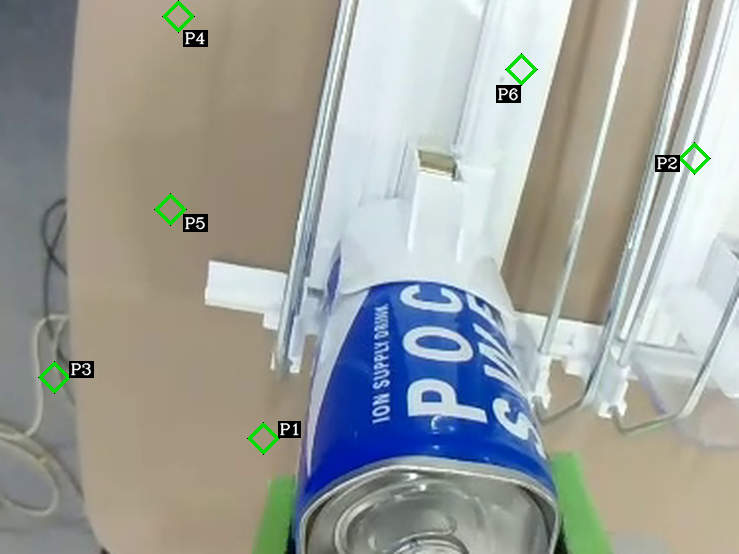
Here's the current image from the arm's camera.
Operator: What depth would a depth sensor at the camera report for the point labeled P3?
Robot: The point labeled P3 sits about 136.7 cm away.
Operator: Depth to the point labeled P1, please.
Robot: About 28.6 cm.
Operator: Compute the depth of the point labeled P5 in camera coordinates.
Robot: That's 24.7 cm.
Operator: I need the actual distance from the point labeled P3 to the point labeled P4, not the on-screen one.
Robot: roughly 132.2 cm
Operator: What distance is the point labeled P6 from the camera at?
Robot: Maybe 22.0 cm.
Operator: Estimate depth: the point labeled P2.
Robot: About 22.9 cm from the camera.
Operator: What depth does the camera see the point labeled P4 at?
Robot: Close to 22.0 cm.
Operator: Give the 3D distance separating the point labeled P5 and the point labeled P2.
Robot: Approximately 18.5 cm.
